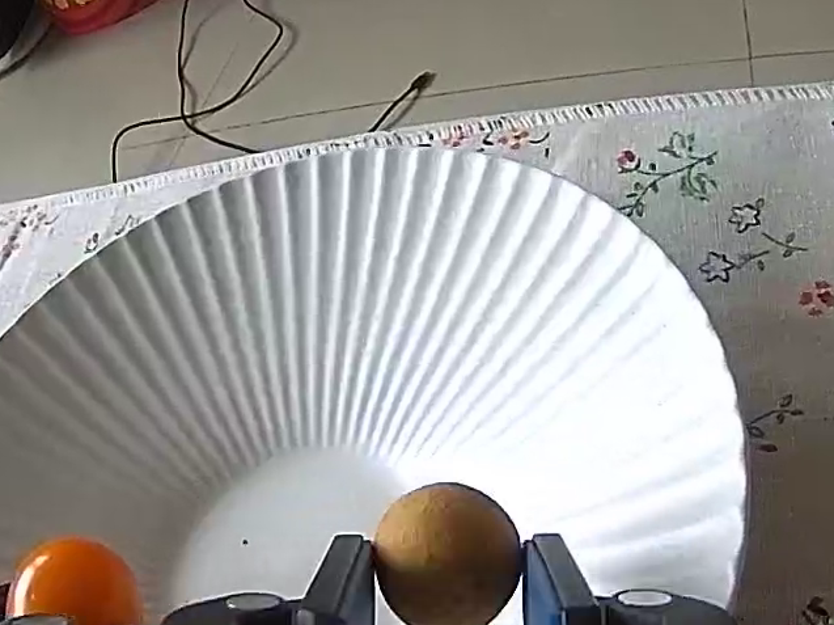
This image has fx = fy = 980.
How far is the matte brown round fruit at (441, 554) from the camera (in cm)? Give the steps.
Physical span ≈ 2.2 cm
Edge pixels: (390, 503), (500, 613)
Span in pixels = sqrt((500 - 390)^2 + (613 - 503)^2) = 156 px
Depth = focal length * physical span / span in pixels = 980 * 2.2 / 156 = 13.8 cm
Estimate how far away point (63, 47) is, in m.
1.275
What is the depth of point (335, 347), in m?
0.246
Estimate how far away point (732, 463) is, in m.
0.164
